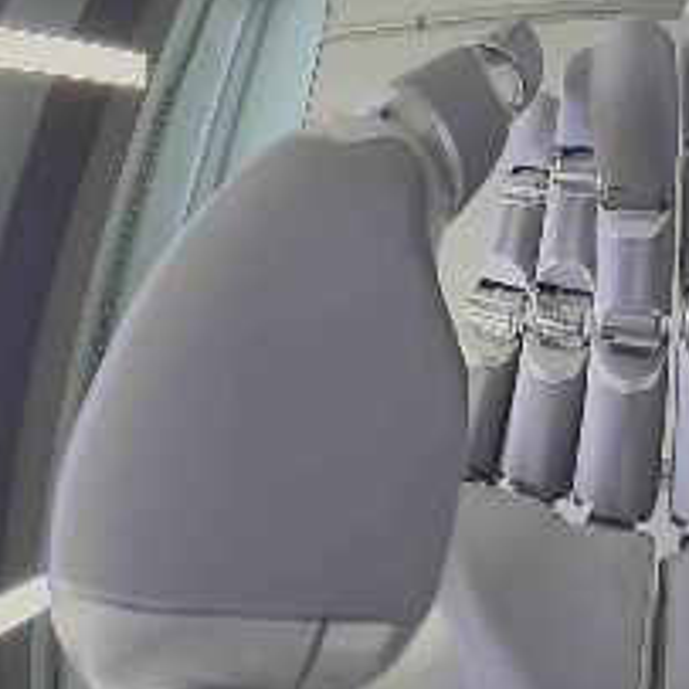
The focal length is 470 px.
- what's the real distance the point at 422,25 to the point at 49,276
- 1.78 m
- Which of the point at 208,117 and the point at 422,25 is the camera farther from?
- the point at 208,117
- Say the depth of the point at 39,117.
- 1.72 m
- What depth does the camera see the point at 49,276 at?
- 1.86 m
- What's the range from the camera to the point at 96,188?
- 1.80 m
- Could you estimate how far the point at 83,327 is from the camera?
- 1.74 m
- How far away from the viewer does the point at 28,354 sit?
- 1.81 m
